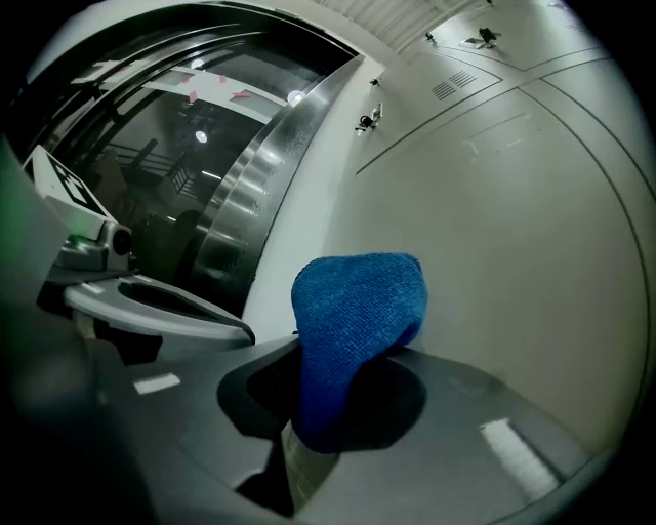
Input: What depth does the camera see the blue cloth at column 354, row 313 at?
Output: roughly 6.9 cm
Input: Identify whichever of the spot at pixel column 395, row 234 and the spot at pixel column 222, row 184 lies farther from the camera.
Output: the spot at pixel column 222, row 184
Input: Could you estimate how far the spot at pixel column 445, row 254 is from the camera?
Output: roughly 9.2 cm
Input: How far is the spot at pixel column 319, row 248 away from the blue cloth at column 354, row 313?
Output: roughly 21.6 cm
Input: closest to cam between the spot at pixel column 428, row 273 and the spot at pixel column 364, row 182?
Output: the spot at pixel column 428, row 273
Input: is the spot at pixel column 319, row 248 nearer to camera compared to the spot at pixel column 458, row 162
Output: no
